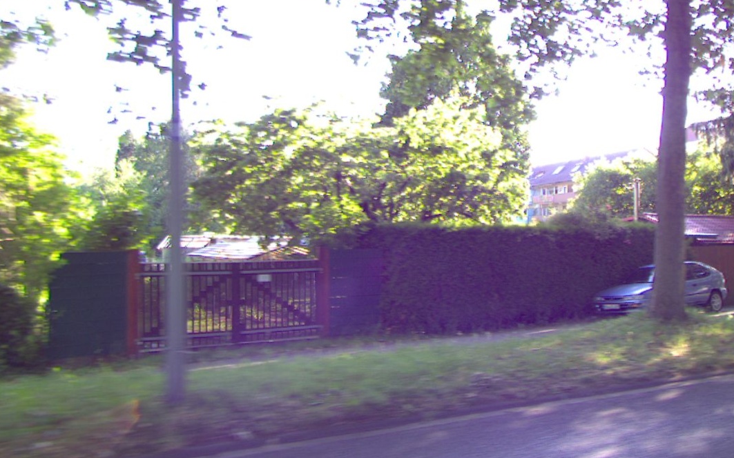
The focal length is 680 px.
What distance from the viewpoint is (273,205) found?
1735cm

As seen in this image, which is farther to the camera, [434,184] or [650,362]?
[434,184]

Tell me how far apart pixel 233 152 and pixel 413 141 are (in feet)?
15.6

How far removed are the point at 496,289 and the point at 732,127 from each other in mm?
15676

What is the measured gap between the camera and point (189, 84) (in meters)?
8.33

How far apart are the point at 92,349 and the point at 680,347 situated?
396 inches

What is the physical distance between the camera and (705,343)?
7.73 m

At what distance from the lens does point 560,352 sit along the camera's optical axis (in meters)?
7.17

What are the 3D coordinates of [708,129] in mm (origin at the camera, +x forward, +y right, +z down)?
(28826, 15029, -4237)

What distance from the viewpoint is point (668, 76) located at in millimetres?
9672

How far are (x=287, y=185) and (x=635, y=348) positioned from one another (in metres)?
11.5

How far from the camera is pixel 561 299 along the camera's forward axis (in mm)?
17571

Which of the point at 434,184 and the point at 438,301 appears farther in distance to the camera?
the point at 434,184

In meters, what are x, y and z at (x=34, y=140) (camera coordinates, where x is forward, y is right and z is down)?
(14.09, -6.54, -1.68)

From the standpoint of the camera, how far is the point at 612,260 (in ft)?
59.9

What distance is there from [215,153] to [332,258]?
5533 millimetres

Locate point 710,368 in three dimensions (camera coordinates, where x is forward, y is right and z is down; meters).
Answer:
(7.03, 3.70, 1.45)

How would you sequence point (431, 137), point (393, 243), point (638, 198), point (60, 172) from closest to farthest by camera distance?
point (60, 172) < point (393, 243) < point (431, 137) < point (638, 198)

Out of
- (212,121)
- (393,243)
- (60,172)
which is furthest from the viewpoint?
(212,121)

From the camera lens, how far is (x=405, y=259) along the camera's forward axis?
15395mm

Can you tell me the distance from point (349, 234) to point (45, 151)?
632 cm

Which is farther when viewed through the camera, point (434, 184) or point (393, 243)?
point (434, 184)

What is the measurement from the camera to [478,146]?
17.9m
